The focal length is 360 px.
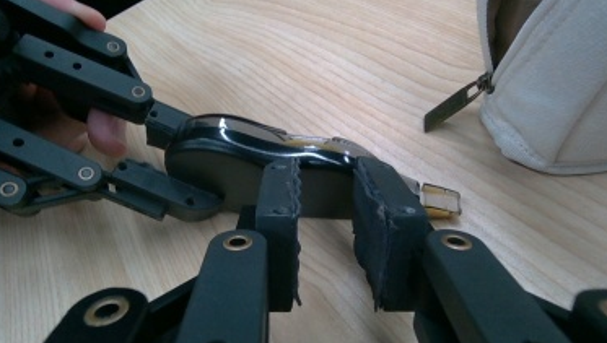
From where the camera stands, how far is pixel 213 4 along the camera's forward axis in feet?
0.951

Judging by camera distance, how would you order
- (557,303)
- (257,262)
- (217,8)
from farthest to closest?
(217,8) → (557,303) → (257,262)

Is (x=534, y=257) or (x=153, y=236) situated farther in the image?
(x=153, y=236)

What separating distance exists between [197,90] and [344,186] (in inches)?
5.77

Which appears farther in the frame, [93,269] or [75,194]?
[93,269]

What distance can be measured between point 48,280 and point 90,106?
7.9 cm

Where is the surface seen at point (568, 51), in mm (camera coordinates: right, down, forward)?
(63, -29, 84)

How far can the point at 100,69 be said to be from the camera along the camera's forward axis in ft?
0.438

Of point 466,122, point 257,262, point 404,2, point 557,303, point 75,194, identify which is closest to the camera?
point 257,262

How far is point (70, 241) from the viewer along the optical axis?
0.538ft

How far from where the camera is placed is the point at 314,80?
190 mm

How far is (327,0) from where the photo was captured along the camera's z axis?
0.792 feet

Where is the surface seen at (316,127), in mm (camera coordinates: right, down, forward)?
(6, -21, 168)

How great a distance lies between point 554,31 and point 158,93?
8.21 inches

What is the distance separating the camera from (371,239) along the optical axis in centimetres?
8.1

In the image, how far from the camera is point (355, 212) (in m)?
0.095

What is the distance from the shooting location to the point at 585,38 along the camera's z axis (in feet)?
0.258

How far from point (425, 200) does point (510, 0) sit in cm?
6.8

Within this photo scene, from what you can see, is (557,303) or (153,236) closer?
(557,303)

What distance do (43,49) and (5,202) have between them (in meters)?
0.057

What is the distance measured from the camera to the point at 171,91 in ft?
0.728

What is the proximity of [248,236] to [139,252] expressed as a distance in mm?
103

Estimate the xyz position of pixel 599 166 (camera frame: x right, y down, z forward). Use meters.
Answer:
(0.097, -0.002, 0.117)
